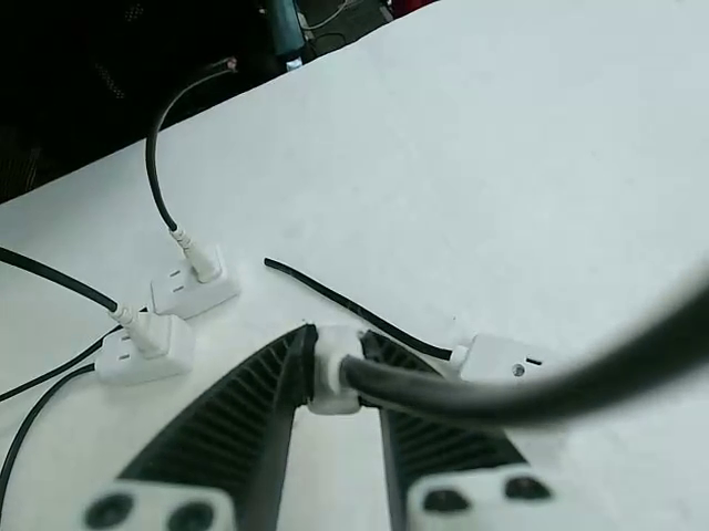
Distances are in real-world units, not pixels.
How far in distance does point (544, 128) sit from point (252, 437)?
0.27m

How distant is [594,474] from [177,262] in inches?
9.46

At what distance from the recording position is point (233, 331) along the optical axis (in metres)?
0.29

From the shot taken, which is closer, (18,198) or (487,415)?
(487,415)

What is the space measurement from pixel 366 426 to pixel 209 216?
0.595 ft

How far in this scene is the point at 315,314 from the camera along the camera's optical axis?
277 mm

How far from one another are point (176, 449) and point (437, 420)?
0.147 feet

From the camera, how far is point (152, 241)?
1.113 feet

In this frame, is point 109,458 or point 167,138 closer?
point 109,458

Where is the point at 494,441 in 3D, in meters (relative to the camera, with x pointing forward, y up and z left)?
(0.087, -0.031, -0.022)

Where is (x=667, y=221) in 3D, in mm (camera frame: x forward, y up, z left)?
(249, 22, -150)

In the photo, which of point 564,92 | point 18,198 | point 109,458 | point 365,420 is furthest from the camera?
point 18,198

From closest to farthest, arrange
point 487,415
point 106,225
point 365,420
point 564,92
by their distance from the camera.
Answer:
point 487,415
point 365,420
point 564,92
point 106,225

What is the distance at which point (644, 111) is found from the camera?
0.933ft

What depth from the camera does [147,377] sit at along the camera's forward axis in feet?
0.92

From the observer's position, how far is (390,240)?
0.944 ft

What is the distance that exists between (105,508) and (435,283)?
0.690 ft

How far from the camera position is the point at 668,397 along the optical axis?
8.30 inches

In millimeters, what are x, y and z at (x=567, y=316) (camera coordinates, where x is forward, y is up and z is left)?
(239, -24, -96)

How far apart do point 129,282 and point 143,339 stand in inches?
3.29

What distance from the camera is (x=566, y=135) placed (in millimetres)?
290

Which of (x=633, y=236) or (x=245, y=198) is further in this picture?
(x=245, y=198)

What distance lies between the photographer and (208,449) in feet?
0.28
